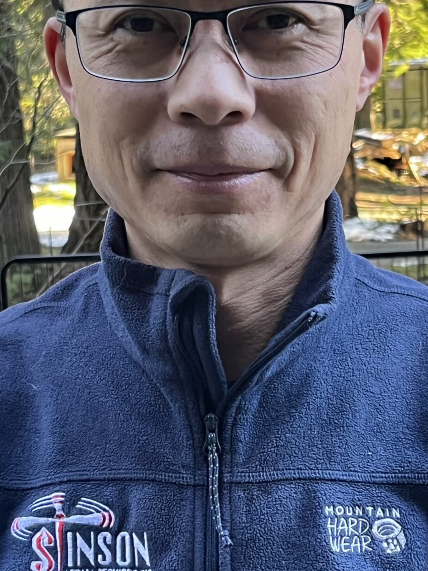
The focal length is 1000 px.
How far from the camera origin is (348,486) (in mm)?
1110

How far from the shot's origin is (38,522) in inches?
43.9

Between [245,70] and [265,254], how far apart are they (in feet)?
0.66

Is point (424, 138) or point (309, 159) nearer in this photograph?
point (309, 159)

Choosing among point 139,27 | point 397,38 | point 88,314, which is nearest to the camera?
point 139,27

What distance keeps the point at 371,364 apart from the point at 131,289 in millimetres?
291

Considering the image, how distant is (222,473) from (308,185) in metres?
0.33

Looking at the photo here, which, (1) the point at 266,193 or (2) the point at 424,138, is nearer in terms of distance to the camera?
(1) the point at 266,193

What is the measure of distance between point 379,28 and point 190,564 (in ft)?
2.22

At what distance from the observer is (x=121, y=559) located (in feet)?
3.60

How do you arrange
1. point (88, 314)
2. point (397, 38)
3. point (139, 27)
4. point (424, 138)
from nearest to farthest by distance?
point (139, 27)
point (88, 314)
point (397, 38)
point (424, 138)

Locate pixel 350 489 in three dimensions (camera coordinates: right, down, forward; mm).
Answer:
(147, 220, 1110)

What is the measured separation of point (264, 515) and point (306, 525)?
5cm

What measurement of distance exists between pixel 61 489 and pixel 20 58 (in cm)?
766

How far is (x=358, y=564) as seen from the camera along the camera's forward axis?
3.58ft

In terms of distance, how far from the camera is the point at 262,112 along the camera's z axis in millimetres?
1057

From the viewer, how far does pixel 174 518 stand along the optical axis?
3.60 feet

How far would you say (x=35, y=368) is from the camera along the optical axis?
1.21 metres

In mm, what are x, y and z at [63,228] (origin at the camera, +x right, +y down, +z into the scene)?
(-1522, -581, 10040)

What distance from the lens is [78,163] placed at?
28.9 feet

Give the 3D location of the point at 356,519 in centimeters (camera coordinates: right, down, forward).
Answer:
(15, 25, 110)

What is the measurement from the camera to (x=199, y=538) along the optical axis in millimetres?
1088
